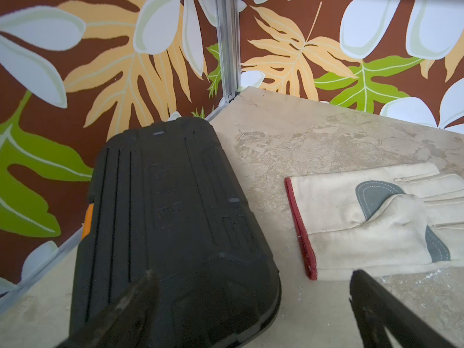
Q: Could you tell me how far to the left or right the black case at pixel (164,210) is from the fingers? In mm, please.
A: 79 millimeters left
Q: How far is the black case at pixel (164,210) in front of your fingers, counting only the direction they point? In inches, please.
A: approximately 2.9 inches
